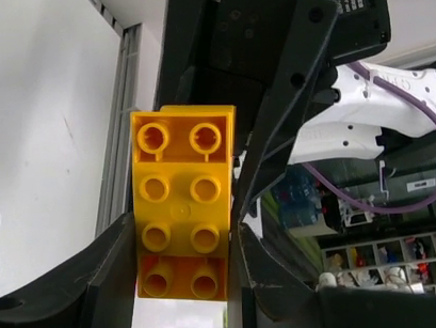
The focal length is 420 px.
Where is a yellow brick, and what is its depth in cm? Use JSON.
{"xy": [182, 201], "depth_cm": 13.3}
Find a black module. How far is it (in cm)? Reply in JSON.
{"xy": [360, 6], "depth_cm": 27.2}
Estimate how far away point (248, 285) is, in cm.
8.7
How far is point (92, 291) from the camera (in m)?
0.087
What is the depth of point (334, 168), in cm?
410.4
